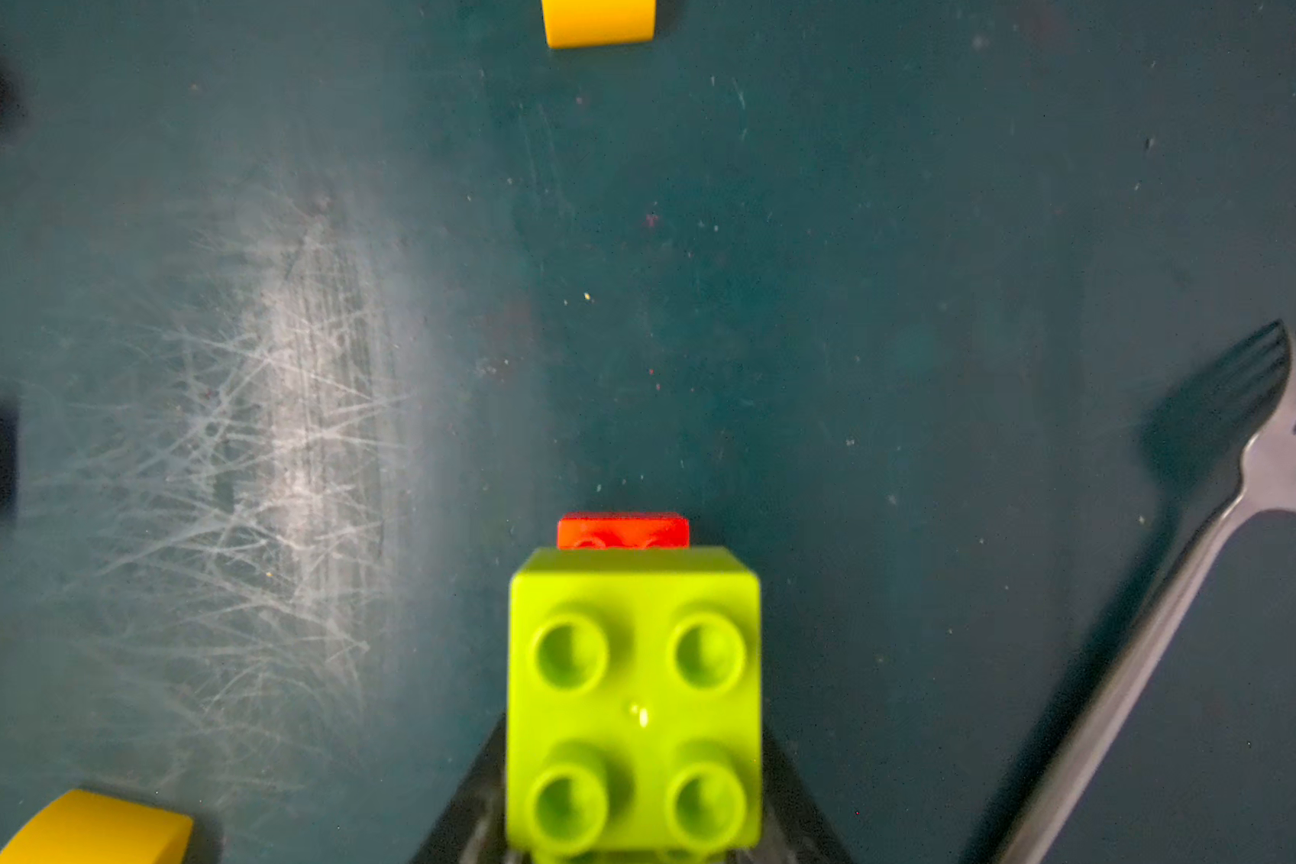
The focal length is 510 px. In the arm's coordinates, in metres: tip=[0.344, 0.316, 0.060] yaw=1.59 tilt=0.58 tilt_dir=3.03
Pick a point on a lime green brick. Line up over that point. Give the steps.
Lime green brick: at (632, 697)
Spot straight below the gripper: (617, 725)
Error right in the picture ≈ -0.001 m
Error up in the picture ≈ 0.016 m
Picture right, in the arm's axes = (cos(yaw), sin(yaw)) = (cos(1.59), sin(1.59)) = (-0.019, 1.000)
Picture up, in the arm's axes = (-sin(yaw), cos(yaw)) = (-1.000, -0.019)
Move = error right × picture right + error up × picture up = -0.001 × (-0.019, 1.000) + 0.016 × (-1.000, -0.019) = (-0.016, -0.001) m
Goal = tip + move = (0.344, 0.316) + (-0.016, -0.001) = (0.328, 0.315) m
Distance to move = √((-0.016)² + (-0.001)²) = 0.016 m
Lined up before the move (within 0.02 m)? 0.016 < 0.02, so yes
